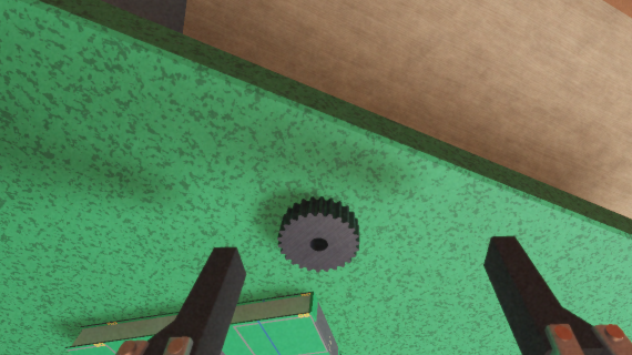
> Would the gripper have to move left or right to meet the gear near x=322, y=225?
Left
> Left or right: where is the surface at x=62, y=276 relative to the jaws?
Left
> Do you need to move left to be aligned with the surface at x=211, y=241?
Yes
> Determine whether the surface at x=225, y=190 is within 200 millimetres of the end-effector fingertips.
Yes
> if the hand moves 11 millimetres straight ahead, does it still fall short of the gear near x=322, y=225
Yes
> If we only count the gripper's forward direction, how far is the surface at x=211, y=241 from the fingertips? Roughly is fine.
0.03 metres
